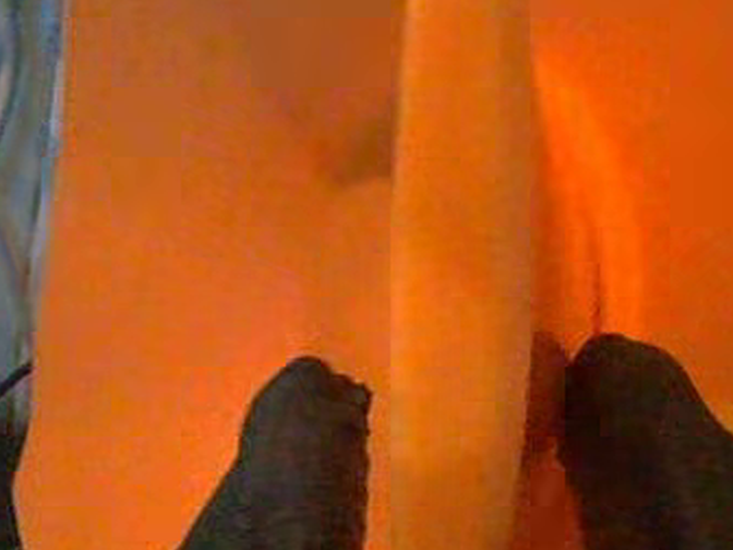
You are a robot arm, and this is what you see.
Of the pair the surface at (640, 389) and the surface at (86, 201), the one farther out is the surface at (86, 201).
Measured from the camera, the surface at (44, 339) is 22 cm away.
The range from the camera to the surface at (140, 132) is 20 cm.
